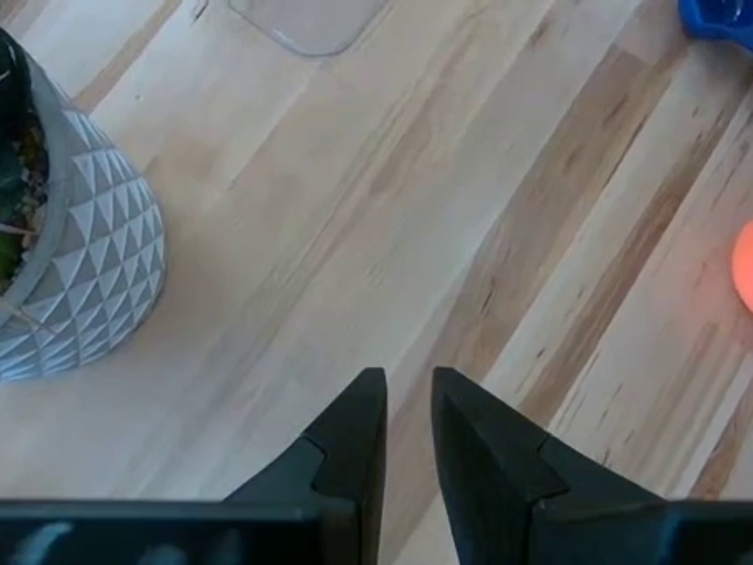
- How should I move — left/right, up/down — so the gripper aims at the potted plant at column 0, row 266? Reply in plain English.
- 5.1 inches left and 0.3 inches up to line up with the potted plant at column 0, row 266.
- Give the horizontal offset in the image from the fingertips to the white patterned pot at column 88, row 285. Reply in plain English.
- Roughly 4.5 inches left for the white patterned pot at column 88, row 285.
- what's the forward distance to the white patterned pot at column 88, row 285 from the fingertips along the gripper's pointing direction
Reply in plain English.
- It's 3.6 inches.
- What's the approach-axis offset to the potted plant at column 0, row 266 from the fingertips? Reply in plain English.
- 2.8 inches or so.
